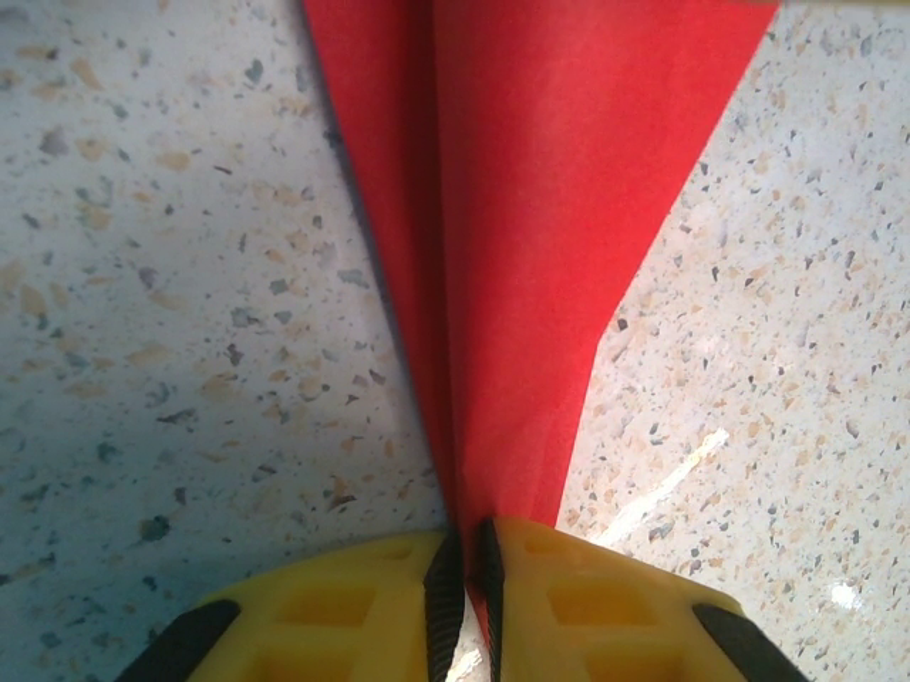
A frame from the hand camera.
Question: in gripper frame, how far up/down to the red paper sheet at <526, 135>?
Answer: 0.064 m up

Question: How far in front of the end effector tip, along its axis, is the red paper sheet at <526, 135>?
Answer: 0.011 m

